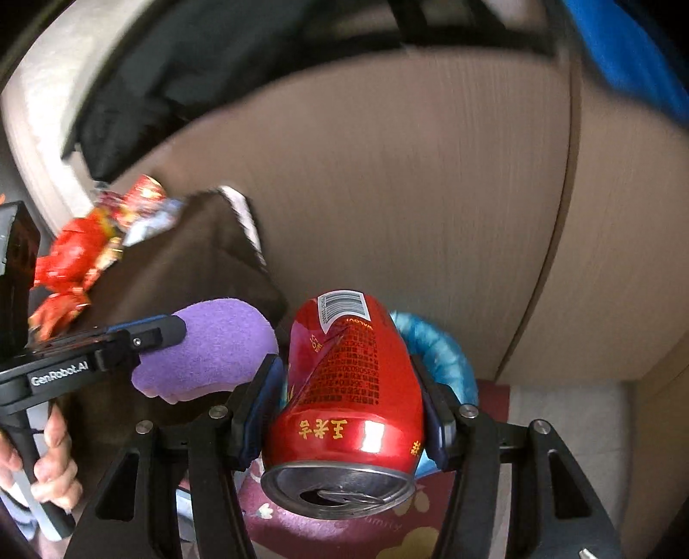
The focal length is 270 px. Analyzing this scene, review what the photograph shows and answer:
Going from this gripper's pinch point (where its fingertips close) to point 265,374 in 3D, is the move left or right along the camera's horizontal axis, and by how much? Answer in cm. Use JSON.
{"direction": "left", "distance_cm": 3.3}

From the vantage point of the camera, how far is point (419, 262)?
0.30 meters

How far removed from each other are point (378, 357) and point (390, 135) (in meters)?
0.19

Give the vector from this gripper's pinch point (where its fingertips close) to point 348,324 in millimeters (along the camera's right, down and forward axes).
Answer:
(1, -22, -12)

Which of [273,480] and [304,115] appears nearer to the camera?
[273,480]

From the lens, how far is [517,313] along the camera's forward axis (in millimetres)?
294

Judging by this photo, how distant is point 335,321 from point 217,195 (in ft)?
0.87

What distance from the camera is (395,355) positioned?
10.4 cm

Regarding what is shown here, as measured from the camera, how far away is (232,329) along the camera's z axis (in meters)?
0.17

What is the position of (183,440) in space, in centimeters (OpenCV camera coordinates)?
(-5.1, 4.8, 6.5)

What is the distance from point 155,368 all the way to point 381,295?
28.9 centimetres

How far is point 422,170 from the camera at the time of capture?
210 mm

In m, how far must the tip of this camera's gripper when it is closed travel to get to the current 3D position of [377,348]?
0.03

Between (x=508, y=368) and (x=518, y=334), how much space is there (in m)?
0.11

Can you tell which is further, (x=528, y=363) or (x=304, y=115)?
(x=528, y=363)

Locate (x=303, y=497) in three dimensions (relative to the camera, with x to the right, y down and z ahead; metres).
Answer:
(-0.014, 0.073, 0.072)

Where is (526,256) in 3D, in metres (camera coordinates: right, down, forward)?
(0.192, -0.037, 0.230)

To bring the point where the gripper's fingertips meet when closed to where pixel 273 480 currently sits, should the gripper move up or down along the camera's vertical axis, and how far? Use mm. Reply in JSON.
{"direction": "down", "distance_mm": 26}

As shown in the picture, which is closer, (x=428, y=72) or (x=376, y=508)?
(x=376, y=508)

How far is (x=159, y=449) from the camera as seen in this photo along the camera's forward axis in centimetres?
5.8

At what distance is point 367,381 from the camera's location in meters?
0.09

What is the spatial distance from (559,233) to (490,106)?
5.40 inches

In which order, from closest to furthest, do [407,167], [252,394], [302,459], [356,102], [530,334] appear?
1. [302,459]
2. [252,394]
3. [356,102]
4. [407,167]
5. [530,334]

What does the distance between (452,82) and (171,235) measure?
0.31 m

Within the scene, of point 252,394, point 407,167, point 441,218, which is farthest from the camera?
point 441,218

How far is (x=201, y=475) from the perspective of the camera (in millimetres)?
48

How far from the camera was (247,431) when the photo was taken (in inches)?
2.77
